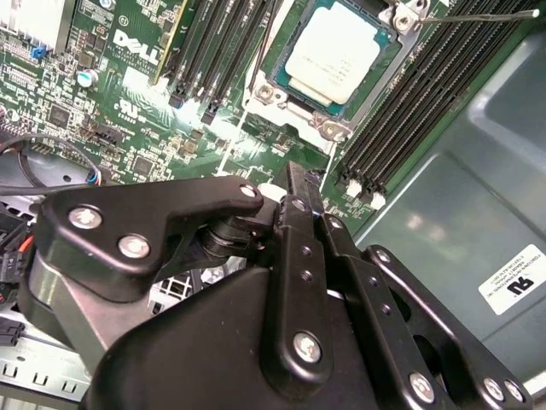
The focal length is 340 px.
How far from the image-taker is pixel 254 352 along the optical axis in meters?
0.065

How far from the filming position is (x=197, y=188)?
101mm

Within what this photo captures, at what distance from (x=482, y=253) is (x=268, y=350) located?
14.0cm

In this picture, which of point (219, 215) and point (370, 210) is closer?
point (219, 215)

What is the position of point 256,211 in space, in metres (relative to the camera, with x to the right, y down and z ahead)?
(-0.005, 0.003, 0.114)

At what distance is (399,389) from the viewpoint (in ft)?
0.210

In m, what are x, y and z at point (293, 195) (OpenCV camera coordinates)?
(0.009, -0.003, 0.138)

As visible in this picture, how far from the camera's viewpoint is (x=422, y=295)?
106mm

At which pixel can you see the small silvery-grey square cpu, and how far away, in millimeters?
[338,53], 187 millimeters

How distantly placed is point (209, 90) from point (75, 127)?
3.68 inches

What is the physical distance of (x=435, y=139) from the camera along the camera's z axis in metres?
0.222

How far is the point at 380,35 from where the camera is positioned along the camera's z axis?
18.4 centimetres

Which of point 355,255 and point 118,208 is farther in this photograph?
point 355,255

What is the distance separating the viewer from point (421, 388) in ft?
0.215

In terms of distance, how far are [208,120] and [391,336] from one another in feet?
0.574

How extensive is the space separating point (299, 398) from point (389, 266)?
0.067 metres

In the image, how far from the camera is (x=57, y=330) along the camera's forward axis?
0.243 ft

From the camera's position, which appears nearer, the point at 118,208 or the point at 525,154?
the point at 118,208
